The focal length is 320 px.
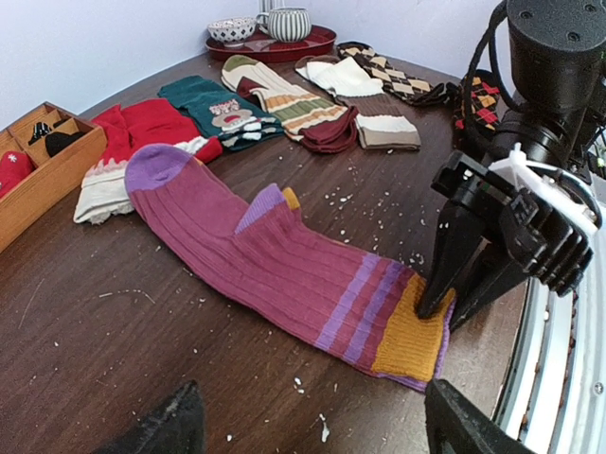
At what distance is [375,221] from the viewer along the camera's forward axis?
0.899 feet

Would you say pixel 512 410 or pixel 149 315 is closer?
pixel 512 410

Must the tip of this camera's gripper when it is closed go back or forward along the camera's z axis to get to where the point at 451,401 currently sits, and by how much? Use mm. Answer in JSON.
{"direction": "back", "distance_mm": 19}

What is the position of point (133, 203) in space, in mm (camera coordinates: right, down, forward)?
(-161, -29, 257)

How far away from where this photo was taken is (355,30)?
65.7 centimetres

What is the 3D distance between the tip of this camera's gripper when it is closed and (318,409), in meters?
0.10

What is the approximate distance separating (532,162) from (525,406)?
0.532 ft

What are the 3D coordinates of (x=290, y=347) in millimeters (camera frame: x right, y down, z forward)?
(-14, 73, 199)

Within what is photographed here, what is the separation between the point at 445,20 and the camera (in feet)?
1.73

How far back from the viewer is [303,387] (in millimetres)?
181

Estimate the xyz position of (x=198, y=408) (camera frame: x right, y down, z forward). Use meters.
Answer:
(-0.037, 0.056, 0.089)

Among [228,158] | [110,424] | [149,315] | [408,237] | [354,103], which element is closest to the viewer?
[110,424]

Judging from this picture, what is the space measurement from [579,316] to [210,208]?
33.8 cm

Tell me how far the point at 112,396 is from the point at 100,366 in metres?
0.03

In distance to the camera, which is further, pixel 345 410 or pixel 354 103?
pixel 354 103

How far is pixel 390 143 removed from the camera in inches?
13.70

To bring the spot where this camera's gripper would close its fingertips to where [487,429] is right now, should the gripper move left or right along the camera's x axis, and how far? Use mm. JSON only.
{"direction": "right", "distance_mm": 41}

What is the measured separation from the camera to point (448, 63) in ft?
1.90

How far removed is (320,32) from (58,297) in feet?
2.50

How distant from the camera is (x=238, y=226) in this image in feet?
0.80

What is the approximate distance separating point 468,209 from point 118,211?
294 mm

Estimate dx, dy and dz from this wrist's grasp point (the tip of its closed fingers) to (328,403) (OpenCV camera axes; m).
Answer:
(0.009, 0.049, 0.081)

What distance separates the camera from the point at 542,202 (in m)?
0.09

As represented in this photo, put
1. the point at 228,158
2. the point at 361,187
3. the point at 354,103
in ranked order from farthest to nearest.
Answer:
1. the point at 354,103
2. the point at 228,158
3. the point at 361,187

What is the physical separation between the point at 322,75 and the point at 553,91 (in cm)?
39.7

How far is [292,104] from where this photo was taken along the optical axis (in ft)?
1.30
